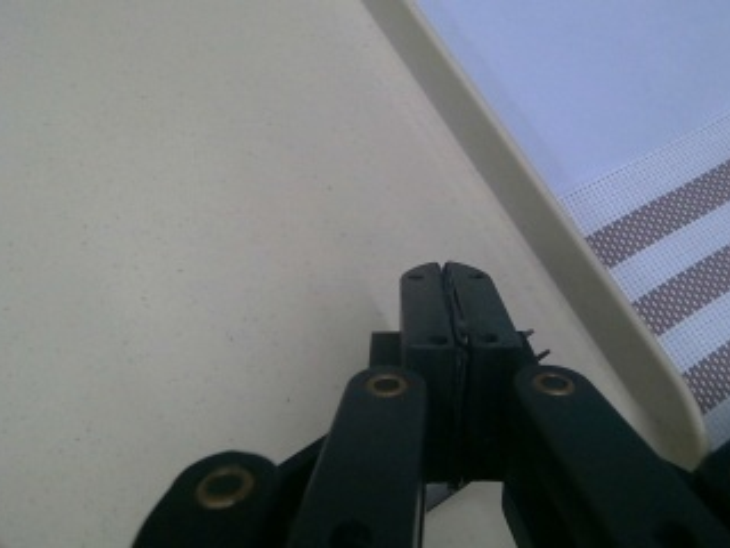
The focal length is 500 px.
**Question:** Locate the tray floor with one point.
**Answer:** (147, 229)

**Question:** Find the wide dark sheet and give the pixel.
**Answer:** not in the image

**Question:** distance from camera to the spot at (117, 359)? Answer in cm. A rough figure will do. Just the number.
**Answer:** 12

